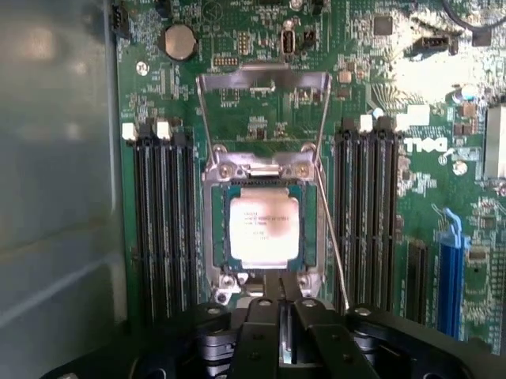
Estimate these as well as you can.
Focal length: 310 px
will need to grip the round coin battery at column 179, row 41, how wide is it Answer: 1.9 cm
distance from camera to the round coin battery at column 179, row 41? Answer: 18.3 cm
Depth of the motherboard at column 371, row 95 from the viewer? Answer: 18.7 cm
